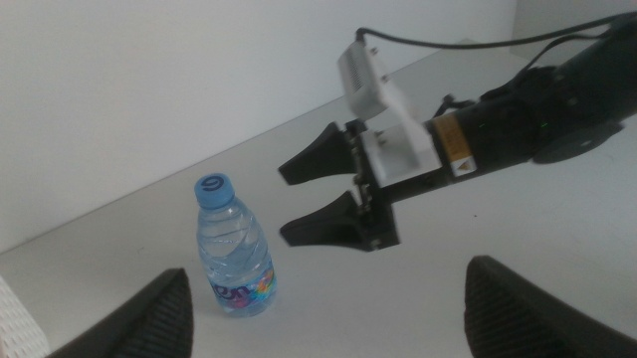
> In terms of distance from the camera, does the spot at 306,98 exceed the spot at 145,280? Return a boolean.
True
> In terms of distance from the camera, does the spot at 91,297 exceed the spot at 240,132? Return a boolean.
False
> The spot at 138,86 — depth?
~58.2 centimetres
> Tell me how far into the scene the spot at 512,213 sits, measured from the camera.
~54.1 centimetres
> For the log: distance between the spot at 476,192 and the spot at 145,280?
~42.0 centimetres
